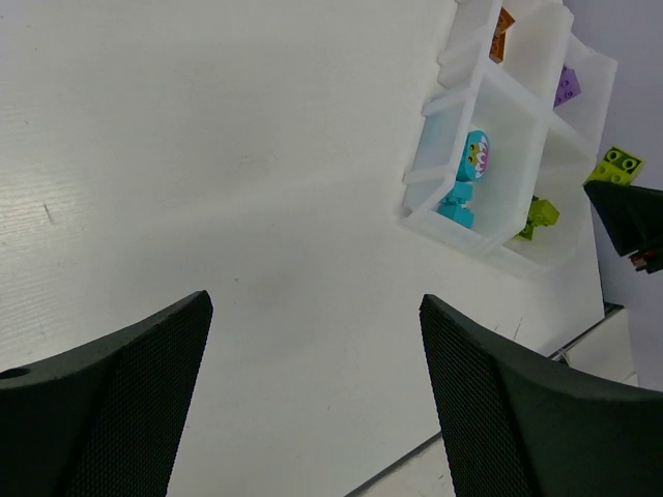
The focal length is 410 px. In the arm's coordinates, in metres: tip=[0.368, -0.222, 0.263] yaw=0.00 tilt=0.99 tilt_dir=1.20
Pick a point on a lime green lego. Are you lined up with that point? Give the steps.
Lime green lego: at (620, 166)
Spot straight below the gripper: (193, 270)
Offset right in the picture ~ 0.372 m
Offset up in the picture ~ 0.106 m
Picture right, in the arm's axes = (cos(yaw), sin(yaw)) = (cos(0.00), sin(0.00)) = (1.000, 0.000)
Picture up, in the arm's axes = (-sin(yaw), cos(yaw)) = (0.000, 1.000)
Move = offset right * picture right + offset up * picture up = 0.372 * (1.000, 0.000) + 0.106 * (0.000, 1.000) = (0.372, 0.106) m
New position = tip + move = (0.368, -0.222) + (0.372, 0.106) = (0.740, -0.116) m
Distance to move = sqrt(0.372**2 + 0.106**2) = 0.387 m
Lined up (within 0.02 m)? 0.387 >= 0.02, so no
